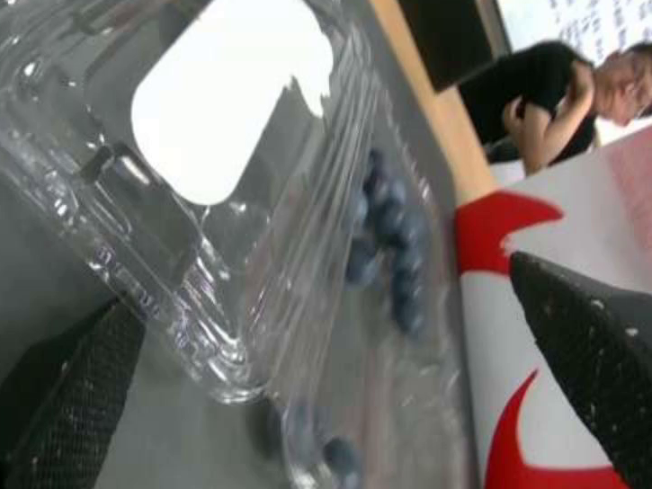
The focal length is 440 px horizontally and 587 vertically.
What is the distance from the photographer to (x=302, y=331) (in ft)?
0.604

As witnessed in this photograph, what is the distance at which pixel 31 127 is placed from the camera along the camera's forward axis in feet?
0.342

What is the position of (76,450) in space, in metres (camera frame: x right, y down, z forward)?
(-0.047, 0.029, 0.077)

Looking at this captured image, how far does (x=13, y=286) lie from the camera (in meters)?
0.092

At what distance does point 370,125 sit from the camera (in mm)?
321

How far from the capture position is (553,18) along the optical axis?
8.332 feet

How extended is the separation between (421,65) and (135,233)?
483 millimetres

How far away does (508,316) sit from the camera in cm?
36.4

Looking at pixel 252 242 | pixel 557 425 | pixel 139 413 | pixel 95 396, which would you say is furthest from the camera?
pixel 557 425

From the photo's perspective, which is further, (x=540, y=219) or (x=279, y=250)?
(x=540, y=219)

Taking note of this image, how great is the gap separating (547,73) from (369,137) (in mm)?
1567

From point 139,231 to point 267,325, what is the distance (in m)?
0.058

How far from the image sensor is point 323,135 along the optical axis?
9.77 inches

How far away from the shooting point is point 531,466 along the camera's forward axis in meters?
0.306

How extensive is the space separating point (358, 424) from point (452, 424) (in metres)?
0.132

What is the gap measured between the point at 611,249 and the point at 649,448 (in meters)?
0.301

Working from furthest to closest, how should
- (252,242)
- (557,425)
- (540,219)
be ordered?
(540,219) > (557,425) > (252,242)

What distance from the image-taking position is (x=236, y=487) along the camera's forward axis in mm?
133

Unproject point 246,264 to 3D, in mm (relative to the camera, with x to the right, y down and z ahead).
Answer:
(-30, 6, 164)

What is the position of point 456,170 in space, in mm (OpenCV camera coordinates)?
(159, -68, 556)

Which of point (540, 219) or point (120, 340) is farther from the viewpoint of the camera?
point (540, 219)

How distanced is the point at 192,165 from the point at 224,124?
27 millimetres

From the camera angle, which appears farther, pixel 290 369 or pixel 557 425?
pixel 557 425
